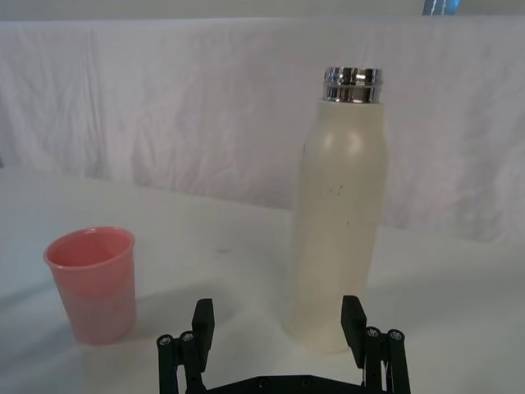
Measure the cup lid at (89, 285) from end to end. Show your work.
Physical size ~ 9.9 cm
Edge pixels: (88, 228), (91, 344)
Size in pixels = sqrt((91 - 88)**2 + (344 - 228)**2) = 116 px
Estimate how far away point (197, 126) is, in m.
0.629
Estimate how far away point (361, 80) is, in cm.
20.7
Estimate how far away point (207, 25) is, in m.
0.561
